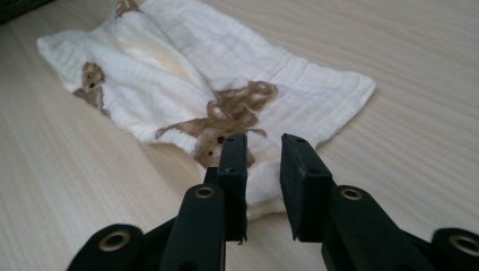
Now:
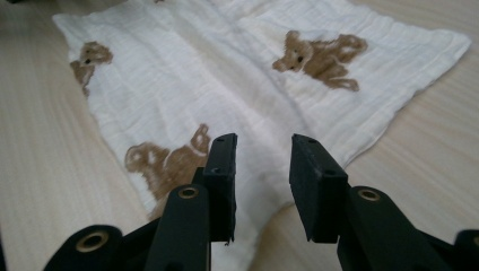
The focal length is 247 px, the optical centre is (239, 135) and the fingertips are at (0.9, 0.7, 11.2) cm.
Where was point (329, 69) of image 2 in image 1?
[239, 118]
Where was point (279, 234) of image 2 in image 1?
out of view
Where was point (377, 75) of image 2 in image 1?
[287, 123]
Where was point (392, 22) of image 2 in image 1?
[306, 63]
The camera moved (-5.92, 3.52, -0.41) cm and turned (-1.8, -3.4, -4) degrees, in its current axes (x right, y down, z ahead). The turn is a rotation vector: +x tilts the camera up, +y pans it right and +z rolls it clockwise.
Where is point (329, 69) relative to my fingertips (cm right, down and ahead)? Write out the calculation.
Match in image 1: (239, 118)
Lens distortion: small
With the camera's turn undone = (239, 118) rotated by (1.8, 3.4, 4) degrees = (255, 111)
Disparity in x = 255 - 329 = -74 px
Pixels from centre = 255 - 239 = 16 px
Depth = (focal length * move right - pixels from centre * move ahead) / disparity = (247 * (-5.92) - 16 * (-0.41)) / (-74) = (-1462.24 - (-6.56)) / (-74) = -1455.68 / (-74) = 19.7 cm
Right of the camera = (x - centre x) * depth / focal length = (329 - 239) * 19.7 / 247 = 7.2 cm
Down from the camera = (y - centre y) * depth / focal length = (69 - 135) * 19.7 / 247 = -5.3 cm
Offset = (right, down, depth) - fingertips = (7.2, -5.3, 19.7) - (0.9, 0.7, 11.2) = (6.3, -6.0, 8.5) cm
Between the fingers? no
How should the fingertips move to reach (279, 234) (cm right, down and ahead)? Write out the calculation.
Match in image 1: out of view, so can't triangulate
Depth by eye: about 13.5 cm
Right of the camera = (x - centre x) * depth / focal length = (279 - 239) * 13.5 / 247 = 2.2 cm
Down from the camera = (y - centre y) * depth / focal length = (234 - 135) * 13.5 / 247 = 5.4 cm
Offset = (right, down, depth) - fingertips = (2.2, 5.4, 13.5) - (0.9, 0.7, 11.2) = (1.3, 4.7, 2.3) cm
Between the fingers? no
